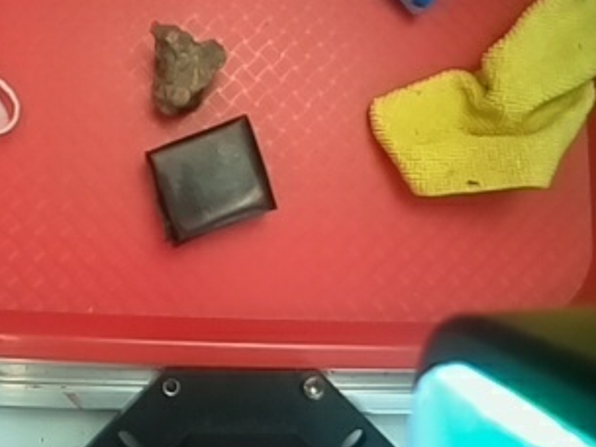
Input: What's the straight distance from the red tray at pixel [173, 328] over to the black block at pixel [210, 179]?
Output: Approximately 6.7cm.
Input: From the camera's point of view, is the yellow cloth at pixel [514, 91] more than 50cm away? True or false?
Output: false
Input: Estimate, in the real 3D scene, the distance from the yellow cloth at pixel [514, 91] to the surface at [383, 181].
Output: Roughly 6.7cm.
